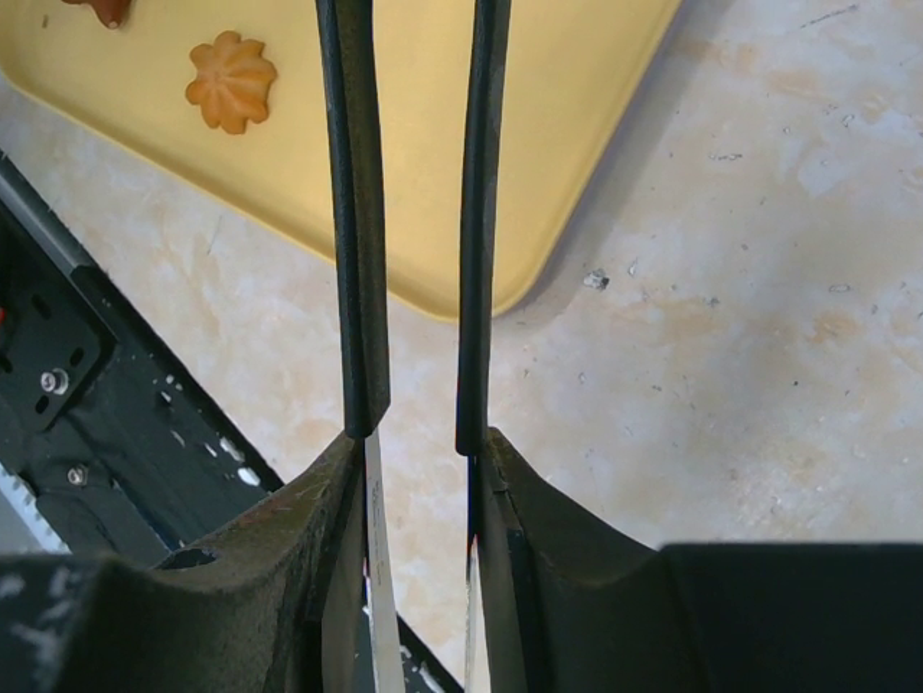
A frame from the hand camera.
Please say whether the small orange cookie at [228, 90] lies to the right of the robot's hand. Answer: no
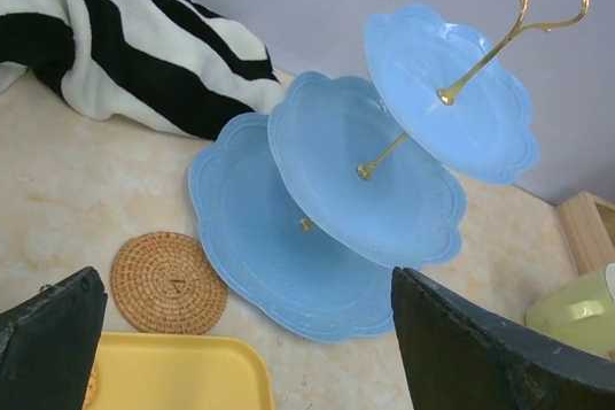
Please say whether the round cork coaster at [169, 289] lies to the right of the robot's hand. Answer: no
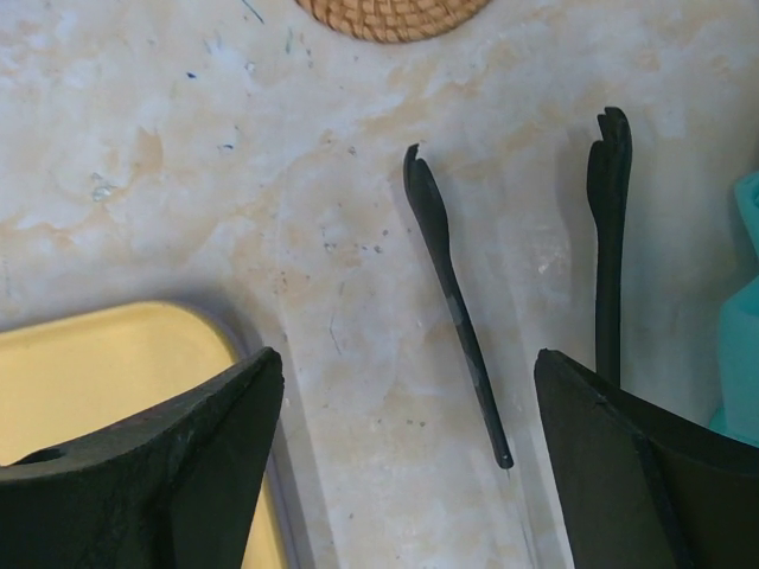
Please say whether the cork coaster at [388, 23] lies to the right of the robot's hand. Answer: no
